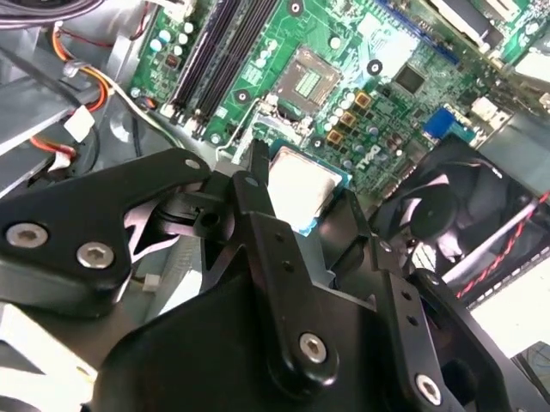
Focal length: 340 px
what depth is the spot at (349,251) at
Measure in centimetres. approx. 13.1 cm
What's the depth of the spot at (384,57) in this frame, in centimetres? approx. 26.0 cm
how far is the spot at (349,251) from the spot at (467,253) in real life
Measure in centimetres. approx. 9.3 cm
What depth does the camera see the spot at (467,253) at, in centimetres? approx. 18.4 cm
Say how far the spot at (384,57) is from the spot at (467,330). Measure in centimetres. approx. 22.1 cm
Report the depth value at the spot at (285,16). Measure in centimetres. approx. 24.4 cm
Looking from the camera, how much further away is the spot at (94,81) than the spot at (392,287), in centimetres? approx. 15.2 cm
